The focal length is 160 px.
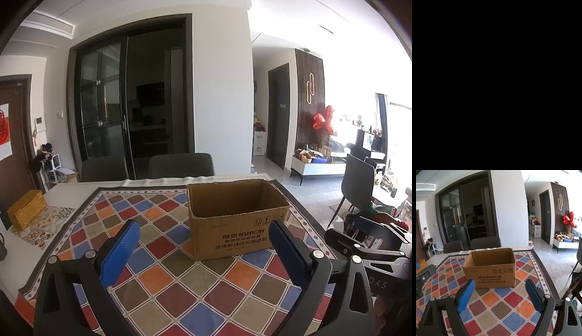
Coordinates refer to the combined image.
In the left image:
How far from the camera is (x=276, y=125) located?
3.204m

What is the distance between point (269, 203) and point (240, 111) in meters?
1.246

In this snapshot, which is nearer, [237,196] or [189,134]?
[237,196]

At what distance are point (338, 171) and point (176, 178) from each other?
2.961m

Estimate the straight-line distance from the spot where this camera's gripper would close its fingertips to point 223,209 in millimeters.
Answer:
351

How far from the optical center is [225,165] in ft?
5.415

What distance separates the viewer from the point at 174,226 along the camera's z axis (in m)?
0.489

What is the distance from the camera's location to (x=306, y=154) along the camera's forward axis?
6.864 feet

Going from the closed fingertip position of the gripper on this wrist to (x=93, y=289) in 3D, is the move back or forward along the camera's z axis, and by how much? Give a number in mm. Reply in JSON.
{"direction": "back", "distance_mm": 88}

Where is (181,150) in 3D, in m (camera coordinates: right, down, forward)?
(-0.258, -0.286, 1.734)

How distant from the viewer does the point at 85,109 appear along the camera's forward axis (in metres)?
1.379

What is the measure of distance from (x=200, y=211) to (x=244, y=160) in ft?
4.238

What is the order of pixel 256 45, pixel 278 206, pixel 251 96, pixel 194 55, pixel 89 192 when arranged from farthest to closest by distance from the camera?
pixel 256 45, pixel 251 96, pixel 194 55, pixel 89 192, pixel 278 206

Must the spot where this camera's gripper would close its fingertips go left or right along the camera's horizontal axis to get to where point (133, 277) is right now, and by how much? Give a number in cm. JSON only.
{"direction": "left", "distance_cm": 17.1}

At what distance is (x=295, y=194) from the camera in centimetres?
199.3

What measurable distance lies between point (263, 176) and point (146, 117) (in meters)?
2.436

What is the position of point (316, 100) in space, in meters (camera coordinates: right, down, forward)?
(1.929, -1.294, 2.003)

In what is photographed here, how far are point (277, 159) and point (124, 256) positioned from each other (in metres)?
3.549

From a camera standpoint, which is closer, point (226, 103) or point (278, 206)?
point (278, 206)

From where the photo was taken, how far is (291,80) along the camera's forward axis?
2.078 meters

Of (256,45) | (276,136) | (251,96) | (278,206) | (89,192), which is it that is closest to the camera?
(278,206)

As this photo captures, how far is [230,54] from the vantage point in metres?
1.190

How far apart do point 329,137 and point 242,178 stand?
2611mm

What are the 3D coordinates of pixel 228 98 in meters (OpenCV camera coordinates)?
(0.231, -0.741, 1.376)

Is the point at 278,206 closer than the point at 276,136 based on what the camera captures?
Yes

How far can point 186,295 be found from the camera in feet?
0.887

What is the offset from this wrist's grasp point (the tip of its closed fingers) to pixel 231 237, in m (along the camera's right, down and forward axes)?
(0.062, 0.101, 0.202)
